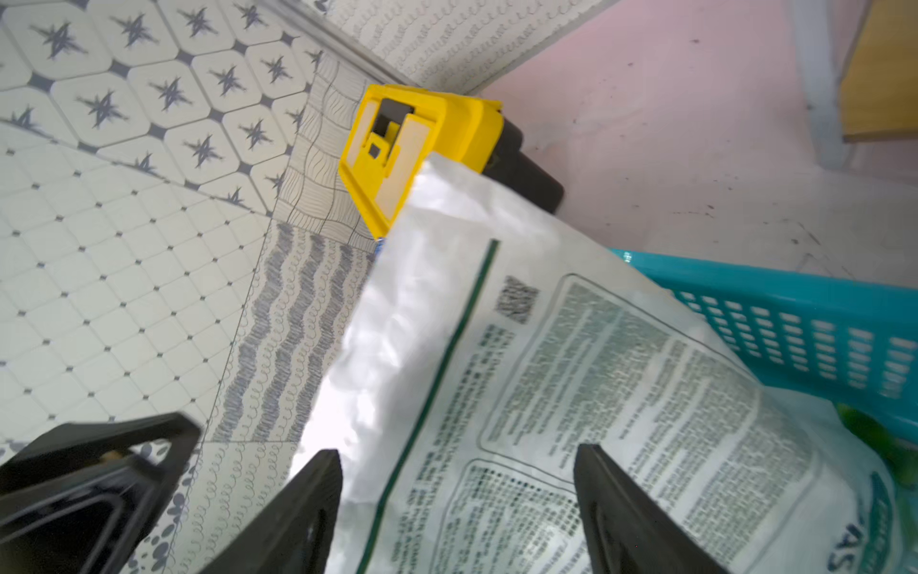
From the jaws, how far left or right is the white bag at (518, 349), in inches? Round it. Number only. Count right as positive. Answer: 1
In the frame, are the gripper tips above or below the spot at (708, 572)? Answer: above
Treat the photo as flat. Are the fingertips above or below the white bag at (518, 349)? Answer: below
